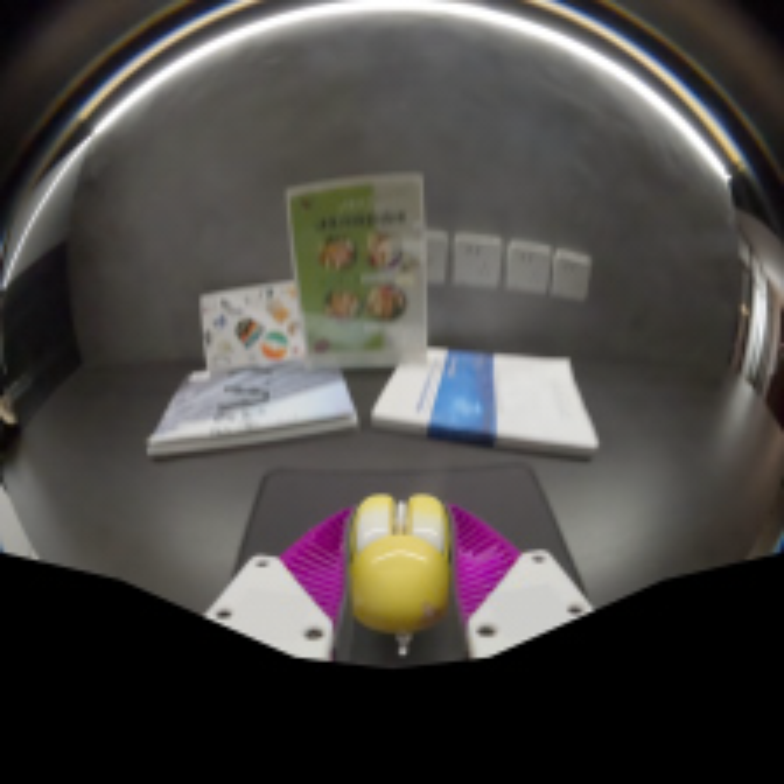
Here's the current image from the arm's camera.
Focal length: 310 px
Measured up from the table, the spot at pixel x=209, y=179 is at 39.6 cm.
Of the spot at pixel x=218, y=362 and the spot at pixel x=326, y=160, the spot at pixel x=218, y=362 is lower.
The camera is 24.3 cm above the table.
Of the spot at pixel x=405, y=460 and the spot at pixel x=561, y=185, the spot at pixel x=561, y=185 is higher.
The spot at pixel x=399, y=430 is 0.0 cm above the table.
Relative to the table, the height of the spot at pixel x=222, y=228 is 27.7 cm.
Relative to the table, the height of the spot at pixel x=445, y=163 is 37.3 cm.
